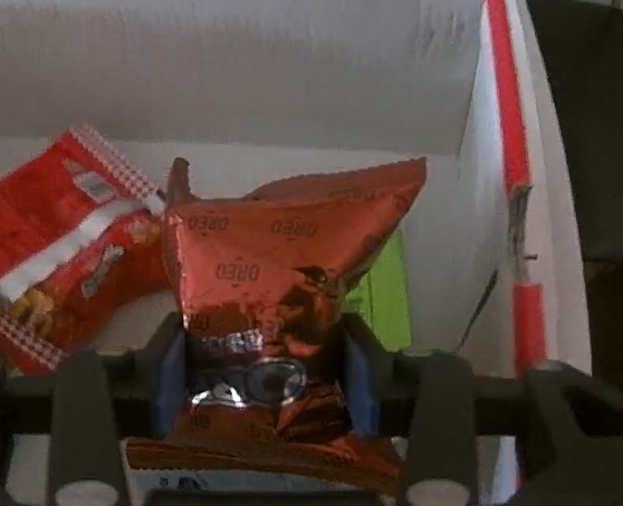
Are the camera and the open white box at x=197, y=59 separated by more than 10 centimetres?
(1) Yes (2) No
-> (1) Yes
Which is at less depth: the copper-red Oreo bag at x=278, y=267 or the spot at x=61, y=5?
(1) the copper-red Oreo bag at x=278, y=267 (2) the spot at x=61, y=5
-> (1) the copper-red Oreo bag at x=278, y=267
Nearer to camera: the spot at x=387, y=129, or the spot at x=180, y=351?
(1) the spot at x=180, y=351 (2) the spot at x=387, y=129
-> (1) the spot at x=180, y=351
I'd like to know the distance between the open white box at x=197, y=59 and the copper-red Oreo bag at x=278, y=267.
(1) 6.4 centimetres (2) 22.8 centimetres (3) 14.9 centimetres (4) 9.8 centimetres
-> (3) 14.9 centimetres
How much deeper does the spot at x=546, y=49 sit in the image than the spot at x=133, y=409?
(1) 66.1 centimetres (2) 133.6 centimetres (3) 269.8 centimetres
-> (1) 66.1 centimetres
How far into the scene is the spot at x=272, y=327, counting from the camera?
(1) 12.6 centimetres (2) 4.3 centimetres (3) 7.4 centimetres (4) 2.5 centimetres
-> (1) 12.6 centimetres
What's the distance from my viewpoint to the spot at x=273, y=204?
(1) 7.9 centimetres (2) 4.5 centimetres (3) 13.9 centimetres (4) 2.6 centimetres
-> (3) 13.9 centimetres
